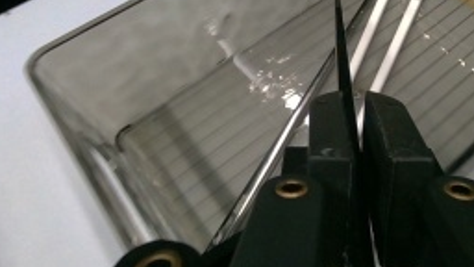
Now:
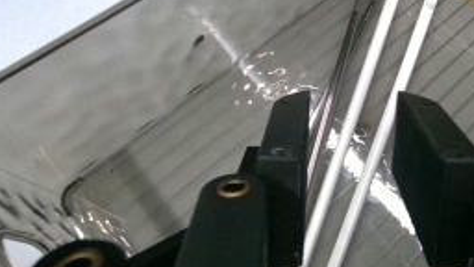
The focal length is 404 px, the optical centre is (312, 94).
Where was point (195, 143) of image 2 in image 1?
[220, 102]
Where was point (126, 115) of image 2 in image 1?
[168, 76]
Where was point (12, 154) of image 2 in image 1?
[85, 93]
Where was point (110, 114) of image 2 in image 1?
[156, 72]
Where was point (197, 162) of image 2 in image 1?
[221, 116]
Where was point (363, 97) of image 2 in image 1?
[358, 68]
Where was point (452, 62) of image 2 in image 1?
[435, 43]
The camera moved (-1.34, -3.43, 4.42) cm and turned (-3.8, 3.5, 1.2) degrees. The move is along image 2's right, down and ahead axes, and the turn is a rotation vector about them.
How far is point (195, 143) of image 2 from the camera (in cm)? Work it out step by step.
Match in image 1: (220, 102)
Lens distortion: small
Without the rotation = (220, 102) rotated by (3.8, -3.5, -1.2) degrees = (193, 77)
Disparity in y = 77 - 143 = -66 px
Pixels from centre = 77 - 94 = -17 px
Depth = (focal length * move down - pixels from centre * move ahead) / disparity = (404 * (-3.43) - (-17) * 4.42) / (-66) = (-1385.72 - (-75.14)) / (-66) = -1310.58 / (-66) = 19.9 cm
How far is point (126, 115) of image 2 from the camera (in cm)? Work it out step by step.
Match in image 1: (168, 76)
Lens distortion: small
Without the rotation = (168, 76) rotated by (3.8, -3.5, -1.2) degrees = (138, 52)
Disparity in y = 52 - 115 = -63 px
Pixels from centre = 52 - 94 = -42 px
Depth = (focal length * move down - pixels from centre * move ahead) / disparity = (404 * (-3.43) - (-42) * 4.42) / (-63) = (-1385.72 - (-185.64)) / (-63) = -1200.08 / (-63) = 19.0 cm
